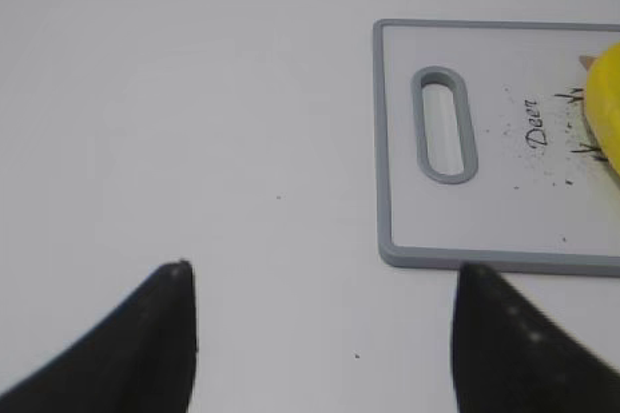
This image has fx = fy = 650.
Centering the tool tip on the cutting board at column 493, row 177 calls for a sideways translation of 0.12 metres to the right.
Only counting the approach direction, the cutting board is forward of the fingertip plane by 0.30 metres.
